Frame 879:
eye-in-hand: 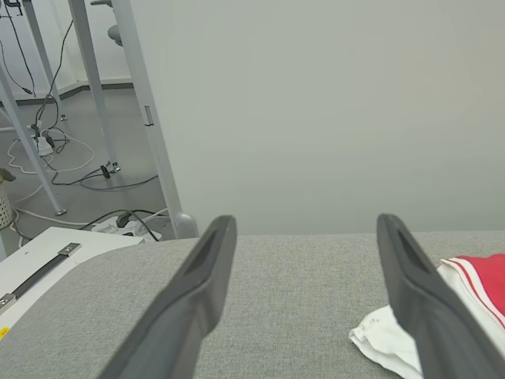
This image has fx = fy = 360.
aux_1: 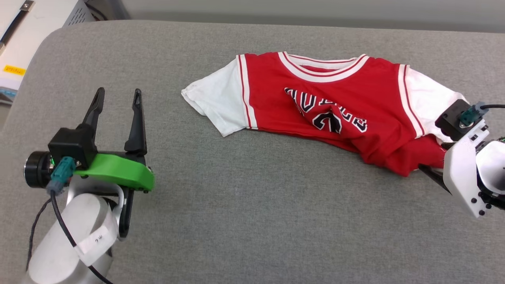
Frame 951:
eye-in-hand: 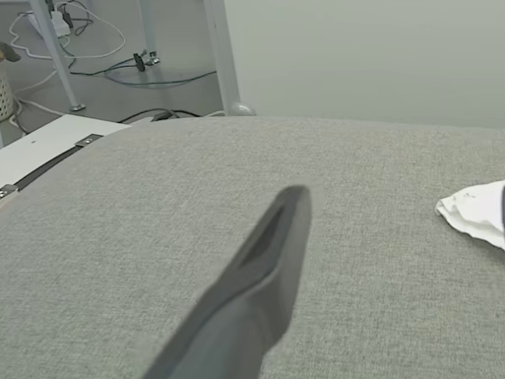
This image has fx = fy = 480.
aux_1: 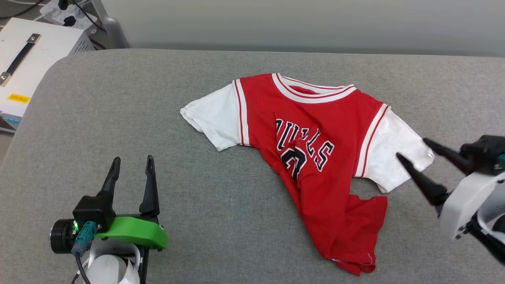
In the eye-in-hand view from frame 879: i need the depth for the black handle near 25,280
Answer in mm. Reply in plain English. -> The z-distance from the camera to the black handle near 25,280 is 700 millimeters.
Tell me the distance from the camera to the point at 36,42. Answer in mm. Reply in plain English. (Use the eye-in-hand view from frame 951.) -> Looking through the camera, the point at 36,42 is about 1909 millimeters away.
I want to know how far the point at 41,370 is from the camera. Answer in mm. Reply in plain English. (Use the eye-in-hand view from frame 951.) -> The point at 41,370 lies at roughly 257 millimeters from the camera.
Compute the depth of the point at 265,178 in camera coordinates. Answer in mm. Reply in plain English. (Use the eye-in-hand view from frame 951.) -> The camera is separated from the point at 265,178 by 354 millimeters.
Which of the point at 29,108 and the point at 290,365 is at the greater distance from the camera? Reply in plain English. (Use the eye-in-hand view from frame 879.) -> Between the point at 29,108 and the point at 290,365, the one lying at greater depth is the point at 29,108.
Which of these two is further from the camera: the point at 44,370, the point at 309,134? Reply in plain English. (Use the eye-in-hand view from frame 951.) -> Looking at the point at 44,370 and the point at 309,134, the one further back is the point at 309,134.
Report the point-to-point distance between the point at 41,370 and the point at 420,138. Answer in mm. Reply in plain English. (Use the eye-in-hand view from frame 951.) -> The direct distance between the point at 41,370 and the point at 420,138 works out to 292 millimeters.
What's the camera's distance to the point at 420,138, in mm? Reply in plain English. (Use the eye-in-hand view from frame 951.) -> The picture puts the point at 420,138 at a depth of 380 millimeters.
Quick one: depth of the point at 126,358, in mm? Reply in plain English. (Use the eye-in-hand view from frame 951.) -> The picture puts the point at 126,358 at a depth of 250 millimeters.
